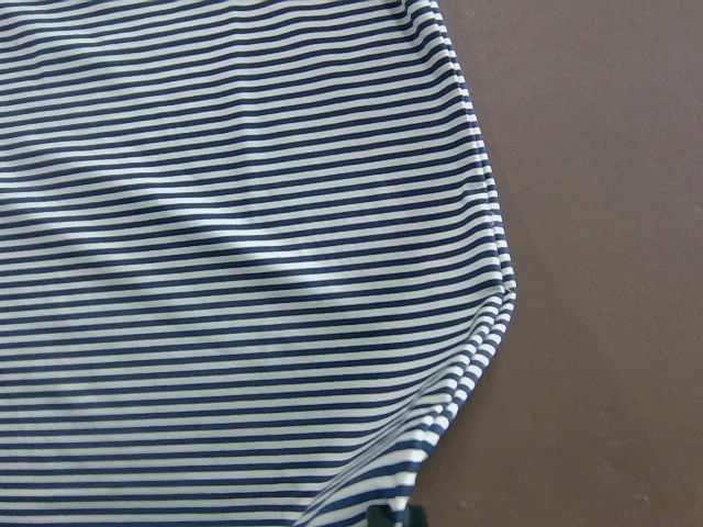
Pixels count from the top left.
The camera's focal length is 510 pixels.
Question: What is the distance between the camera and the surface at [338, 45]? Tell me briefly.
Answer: The surface at [338, 45] lies at roughly 10.2 in from the camera.

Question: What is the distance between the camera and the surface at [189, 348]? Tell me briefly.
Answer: The surface at [189, 348] lies at roughly 9.8 in from the camera.

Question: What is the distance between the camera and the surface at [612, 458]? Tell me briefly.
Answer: The surface at [612, 458] lies at roughly 8.8 in from the camera.

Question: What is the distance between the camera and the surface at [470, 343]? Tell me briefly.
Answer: The surface at [470, 343] lies at roughly 8.7 in from the camera.

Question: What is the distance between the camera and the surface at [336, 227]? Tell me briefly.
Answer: The surface at [336, 227] lies at roughly 9.8 in from the camera.

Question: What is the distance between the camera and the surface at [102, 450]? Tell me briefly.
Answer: The surface at [102, 450] lies at roughly 9.7 in from the camera.

